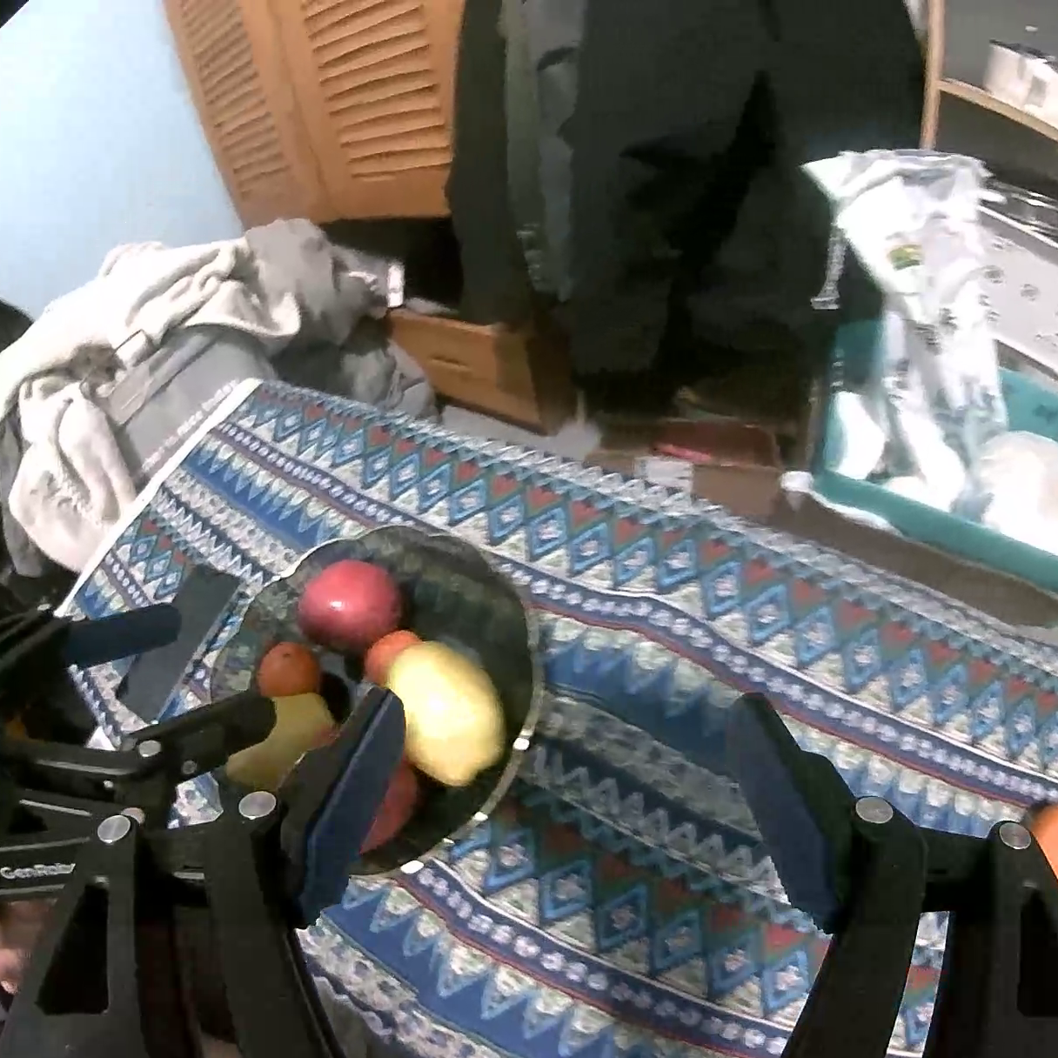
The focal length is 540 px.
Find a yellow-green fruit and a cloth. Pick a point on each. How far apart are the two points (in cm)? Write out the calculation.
Yellow-green fruit: pixel (447, 697), depth ≈ 27.3 cm
Cloth: pixel (607, 956), depth ≈ 23.0 cm
Difference across the image ≈ 16.3 cm
Depth difference = 27.3 − 23.0 = 4.3 cm
Total distance = √(difference across the image² + depth difference²) = √(16.3² + 4.3²) = 16.9 cm
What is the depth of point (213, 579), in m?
0.419
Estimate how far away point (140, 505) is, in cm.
46.9
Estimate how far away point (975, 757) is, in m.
0.263
